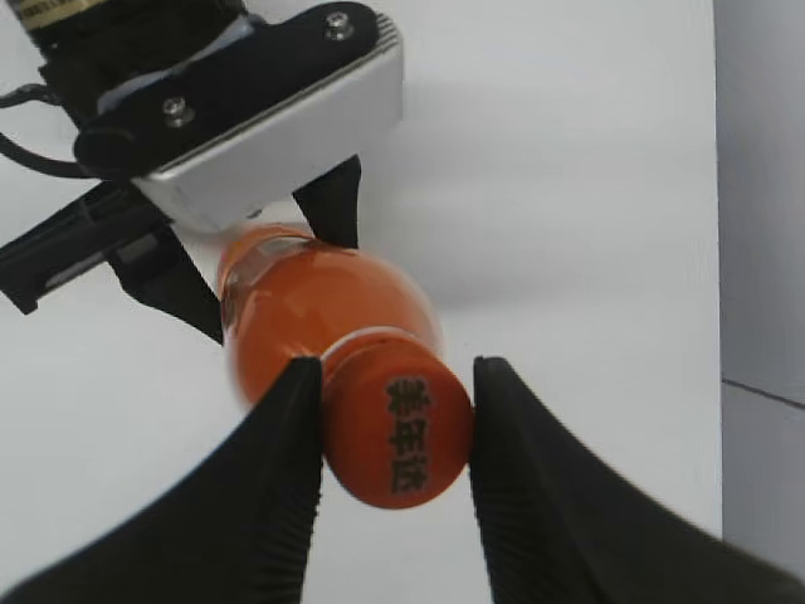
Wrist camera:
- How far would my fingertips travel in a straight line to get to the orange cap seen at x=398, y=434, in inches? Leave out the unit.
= 0.4
